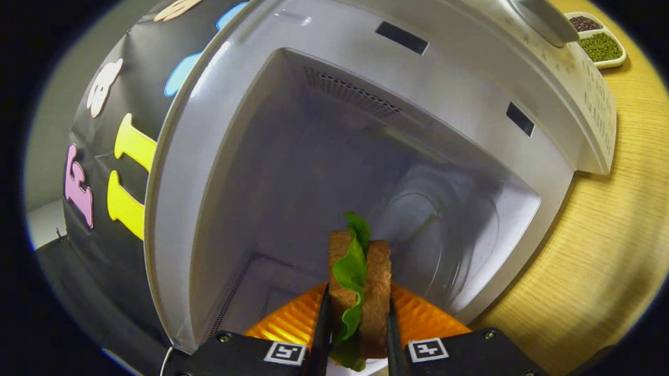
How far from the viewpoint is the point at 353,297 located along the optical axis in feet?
0.36

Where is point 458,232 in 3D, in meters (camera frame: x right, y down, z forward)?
(0.101, 0.042, 0.159)

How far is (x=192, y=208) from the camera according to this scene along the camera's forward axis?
8.7 centimetres

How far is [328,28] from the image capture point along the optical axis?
0.227 feet

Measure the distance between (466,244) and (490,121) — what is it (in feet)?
0.36

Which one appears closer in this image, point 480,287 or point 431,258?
point 480,287

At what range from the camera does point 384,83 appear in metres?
0.08

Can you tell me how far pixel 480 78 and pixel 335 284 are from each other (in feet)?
0.47

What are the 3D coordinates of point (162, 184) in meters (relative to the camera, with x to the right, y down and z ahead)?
(-0.078, -0.002, 0.079)

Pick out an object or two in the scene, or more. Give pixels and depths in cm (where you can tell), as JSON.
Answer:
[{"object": "microwave oven", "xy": [393, 109], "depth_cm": 10.6}, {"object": "round turntable", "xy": [441, 228]}, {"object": "wooden bench", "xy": [629, 214]}, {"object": "sandwich", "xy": [360, 283], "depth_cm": 11.3}]

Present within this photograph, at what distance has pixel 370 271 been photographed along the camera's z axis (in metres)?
0.12

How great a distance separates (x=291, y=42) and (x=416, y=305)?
0.15 metres

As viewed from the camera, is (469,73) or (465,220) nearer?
(469,73)

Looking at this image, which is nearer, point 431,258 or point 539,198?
point 539,198

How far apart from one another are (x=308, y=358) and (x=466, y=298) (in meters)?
0.12

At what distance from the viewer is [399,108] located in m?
0.10

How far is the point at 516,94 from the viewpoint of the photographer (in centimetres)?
7.2

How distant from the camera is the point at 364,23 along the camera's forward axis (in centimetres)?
6.8
